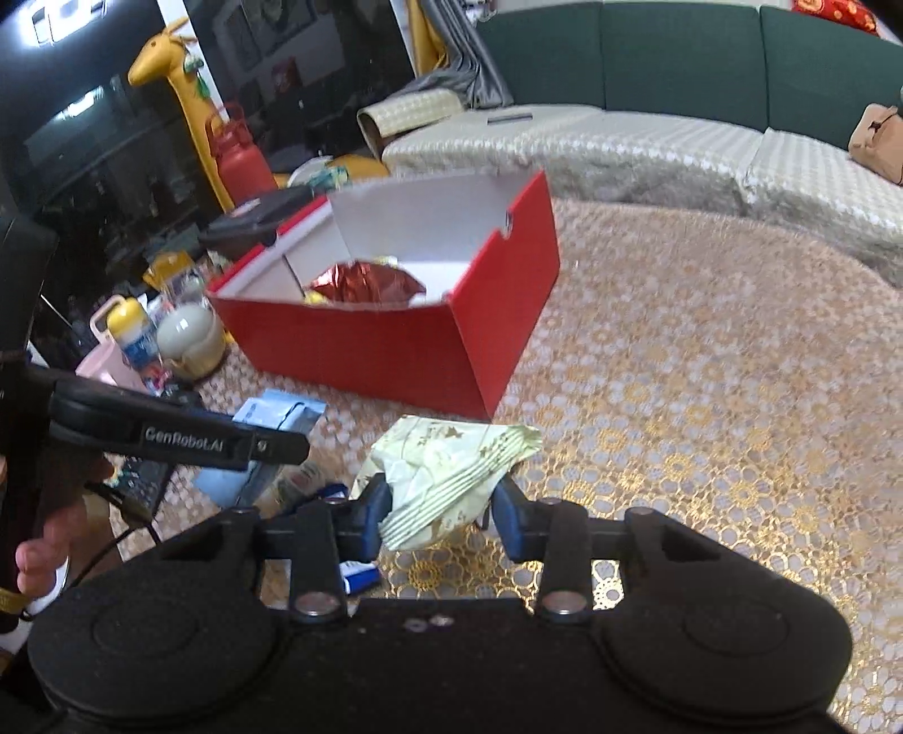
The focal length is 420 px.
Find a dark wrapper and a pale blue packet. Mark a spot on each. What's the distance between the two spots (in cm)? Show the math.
Dark wrapper: pixel (355, 281), depth ~ 39.6 cm
Pale blue packet: pixel (286, 411), depth ~ 22.3 cm
Gap across the image ~ 11.5 cm
Depth gap = 39.6 - 22.3 = 17.3 cm
Straight-line distance = sqrt(gap across the image**2 + depth gap**2) = sqrt(11.5**2 + 17.3**2) = 20.8 cm
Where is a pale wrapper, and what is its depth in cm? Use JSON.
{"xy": [443, 470], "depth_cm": 12.8}
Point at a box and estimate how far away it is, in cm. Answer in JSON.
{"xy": [509, 276], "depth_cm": 29.3}
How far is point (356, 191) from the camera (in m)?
0.449
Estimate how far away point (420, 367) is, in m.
0.278
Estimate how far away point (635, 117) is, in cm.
106.6
